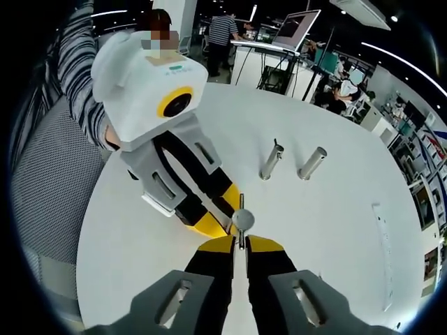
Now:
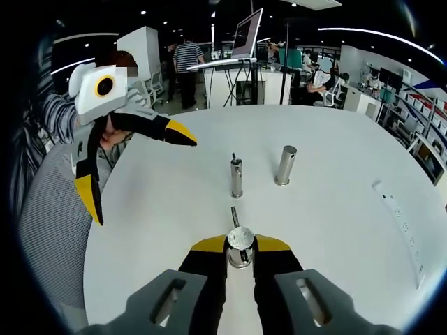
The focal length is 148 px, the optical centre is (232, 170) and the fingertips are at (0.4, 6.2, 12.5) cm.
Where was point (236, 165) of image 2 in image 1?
[278, 151]
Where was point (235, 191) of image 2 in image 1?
[264, 173]
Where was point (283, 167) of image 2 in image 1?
[310, 164]
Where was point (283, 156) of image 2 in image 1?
[314, 155]
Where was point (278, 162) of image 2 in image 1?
[305, 157]
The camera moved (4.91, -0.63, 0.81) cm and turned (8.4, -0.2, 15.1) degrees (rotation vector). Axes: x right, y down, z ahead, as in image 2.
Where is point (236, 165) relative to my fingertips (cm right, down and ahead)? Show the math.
Same point in image 1: (278, 151)
Lens distortion: small
Corrected for the turn = (278, 151) rotated by (-8.4, 0.2, -15.1) degrees = (274, 161)
Parallax in x = 274 − 236 = 38 px
Pixels from centre = 274 − 232 = 42 px
Depth = (focal length × move right − pixels from centre × move ahead) / parallax = (148 × 4.91 − 42 × 0.81) / 38 = (726.68 − 34.02) / 38 = 692.66 / 38 = 18.2 cm
Right of the camera = (x − centre x) × depth / focal length = (236 − 232) × 18.2 / 148 = 0.5 cm
Down from the camera = (y − centre y) × depth / focal length = (165 − 170) × 18.2 / 148 = -0.6 cm
From the fingertips = (right, down, depth) − fingertips = (0.5, -0.6, 18.2) − (0.4, 6.2, 12.5) = (0.1, -6.8, 5.7) cm
Is that point where the fingertips would close? no
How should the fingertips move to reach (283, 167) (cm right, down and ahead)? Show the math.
Same point in image 1: (310, 164)
Lens distortion: too large to triangulate
Depth ≈ 20.7 cm
Right of the camera ≈ 7.3 cm
Down from the camera ≈ -0.5 cm
From the fingertips = (right, down, depth) − fingertips = (7.3, -0.5, 20.7) − (0.4, 6.2, 12.5) = (6.9, -6.7, 8.2) cm
Is that point where the fingertips would close? no
